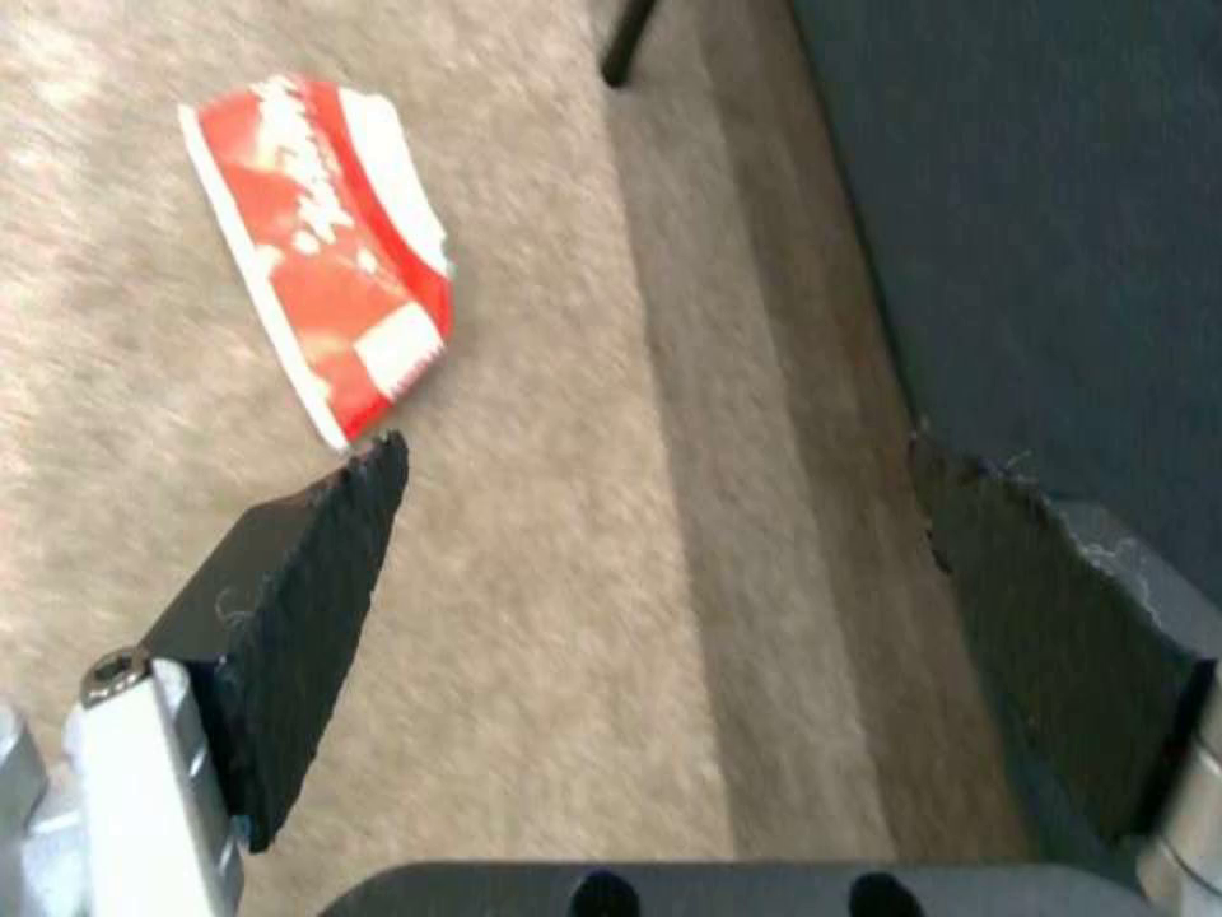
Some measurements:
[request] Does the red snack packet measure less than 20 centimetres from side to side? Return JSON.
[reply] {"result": true}
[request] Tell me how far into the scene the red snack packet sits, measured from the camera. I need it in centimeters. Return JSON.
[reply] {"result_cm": 33.8}
